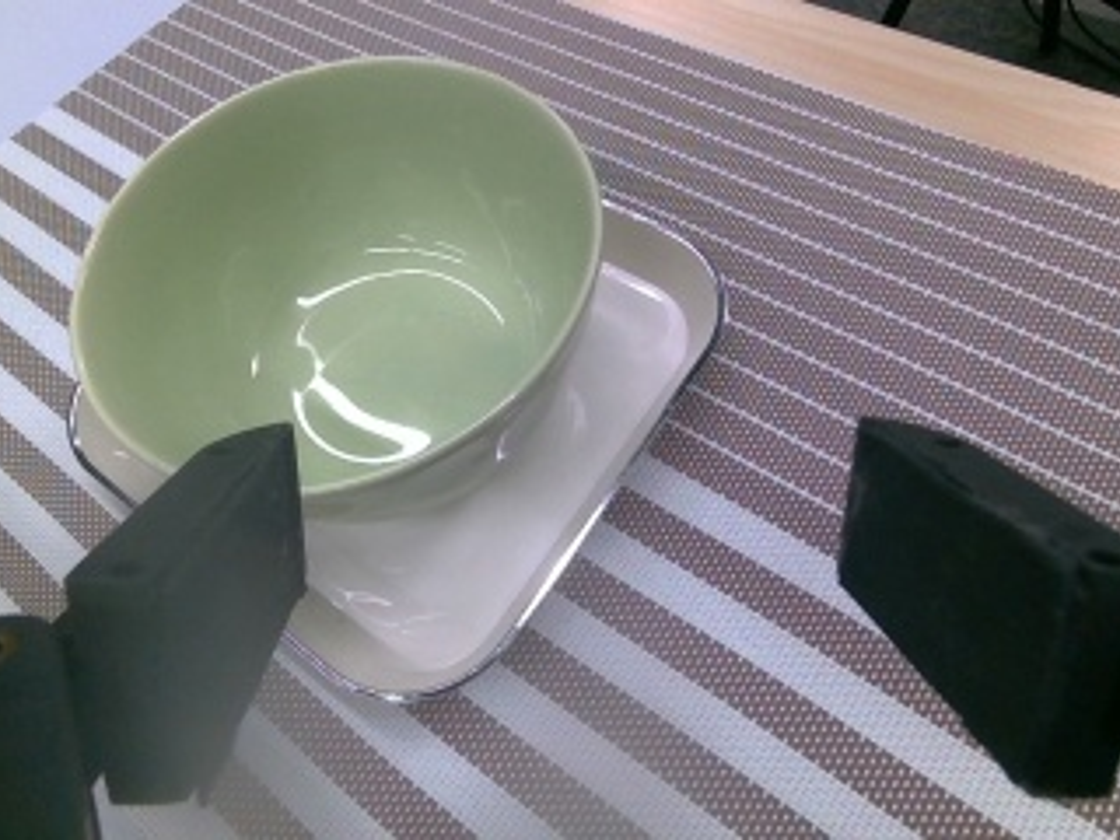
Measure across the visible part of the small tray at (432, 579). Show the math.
Real size ~ 14.6 cm
Edge pixels: (327, 669), (706, 267)
Apparent size = sqrt((706 - 327)**2 + (669 - 267)**2) = 552 px
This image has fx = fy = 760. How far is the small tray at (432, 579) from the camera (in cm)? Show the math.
Distance from the camera = focal length * real size / apparent size = 760 * 14.6 / 552 = 20.1 cm
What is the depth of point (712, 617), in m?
0.19
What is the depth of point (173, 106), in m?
0.30
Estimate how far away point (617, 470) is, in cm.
19.4
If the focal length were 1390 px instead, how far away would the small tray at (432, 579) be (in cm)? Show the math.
Distance from the camera = focal length * real size / apparent size = 1390 * 14.6 / 552 = 36.8 cm
